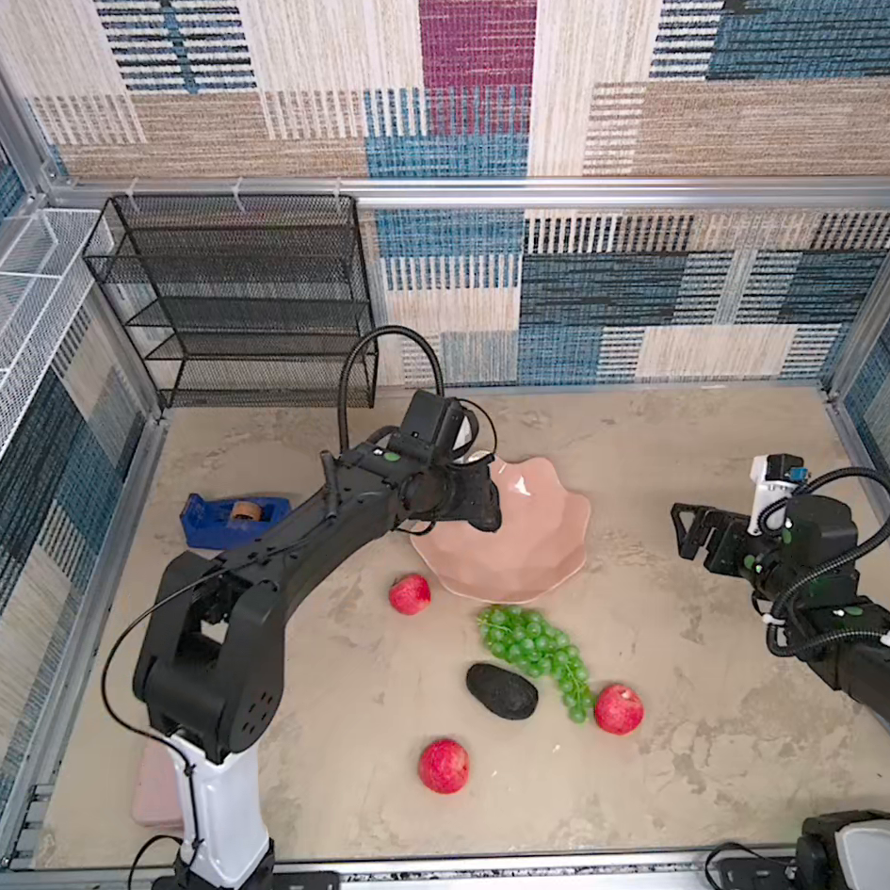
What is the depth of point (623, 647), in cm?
93.0
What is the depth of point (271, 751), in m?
0.861
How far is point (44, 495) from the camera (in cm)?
95.5
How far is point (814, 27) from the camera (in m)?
0.828
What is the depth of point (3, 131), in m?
0.873
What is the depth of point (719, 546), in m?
0.782
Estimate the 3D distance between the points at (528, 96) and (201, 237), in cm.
50.2
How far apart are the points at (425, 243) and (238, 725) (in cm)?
75.4
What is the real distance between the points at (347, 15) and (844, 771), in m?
1.043
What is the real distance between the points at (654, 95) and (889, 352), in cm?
57.0
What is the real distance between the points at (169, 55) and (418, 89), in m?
0.291
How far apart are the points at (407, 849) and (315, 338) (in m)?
0.772
